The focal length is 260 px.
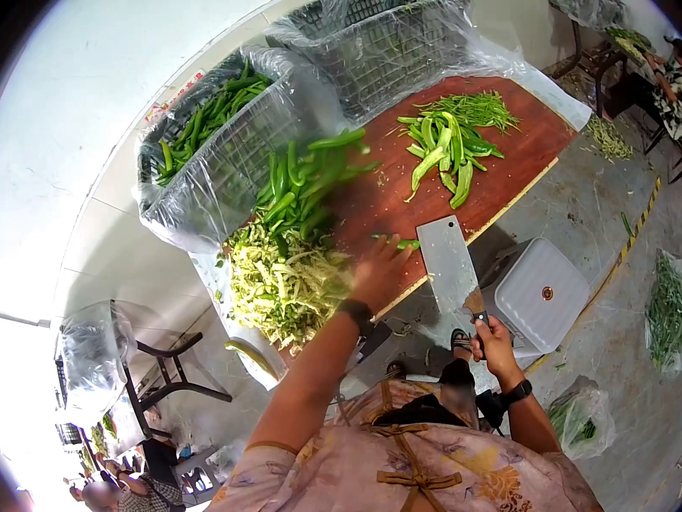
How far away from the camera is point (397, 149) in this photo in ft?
1.896

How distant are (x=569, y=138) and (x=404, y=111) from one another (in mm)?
476

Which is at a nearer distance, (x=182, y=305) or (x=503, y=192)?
(x=503, y=192)

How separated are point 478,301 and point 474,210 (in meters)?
0.196

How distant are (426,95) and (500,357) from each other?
65.5 centimetres

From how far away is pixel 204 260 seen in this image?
2.271ft

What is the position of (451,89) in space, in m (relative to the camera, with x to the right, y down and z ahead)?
(0.298, -0.471, 0.577)

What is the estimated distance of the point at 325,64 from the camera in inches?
17.56

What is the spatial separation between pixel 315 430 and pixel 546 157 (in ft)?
2.415

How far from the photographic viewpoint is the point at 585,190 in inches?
39.92

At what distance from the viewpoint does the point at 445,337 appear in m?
1.108

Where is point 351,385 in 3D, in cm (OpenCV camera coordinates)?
(4.3, 61.4, 113.5)

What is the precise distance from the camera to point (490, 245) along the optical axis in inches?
43.28

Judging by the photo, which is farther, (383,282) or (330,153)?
(330,153)

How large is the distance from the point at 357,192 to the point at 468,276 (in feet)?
0.985

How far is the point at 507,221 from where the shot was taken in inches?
44.13

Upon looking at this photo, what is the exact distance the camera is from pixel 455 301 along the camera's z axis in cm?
44.8

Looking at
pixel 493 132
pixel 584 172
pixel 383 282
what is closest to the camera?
pixel 383 282

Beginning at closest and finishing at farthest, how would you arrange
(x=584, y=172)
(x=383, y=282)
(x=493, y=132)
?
(x=383, y=282) < (x=493, y=132) < (x=584, y=172)

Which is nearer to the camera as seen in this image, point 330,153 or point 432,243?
point 432,243

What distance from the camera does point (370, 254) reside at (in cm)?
48.8

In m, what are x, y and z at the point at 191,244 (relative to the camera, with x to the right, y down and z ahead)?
(-0.353, -0.031, 0.545)

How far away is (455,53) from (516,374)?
2.576 feet
